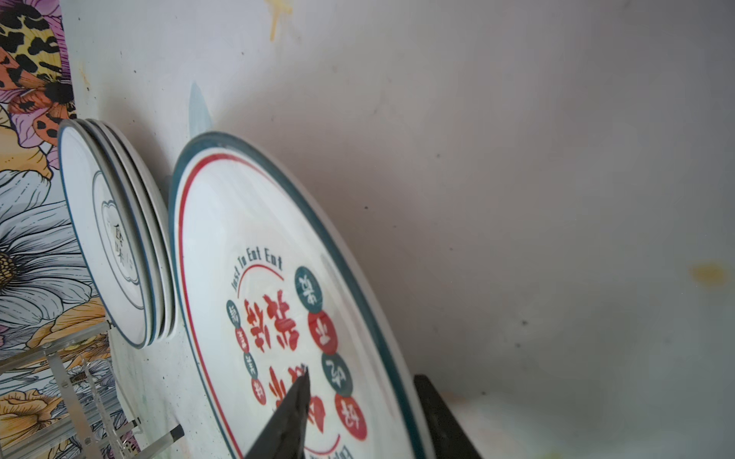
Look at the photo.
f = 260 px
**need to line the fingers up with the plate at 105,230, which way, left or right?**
Left

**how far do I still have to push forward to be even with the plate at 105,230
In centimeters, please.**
16.8 centimeters

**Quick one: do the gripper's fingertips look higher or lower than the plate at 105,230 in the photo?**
Lower

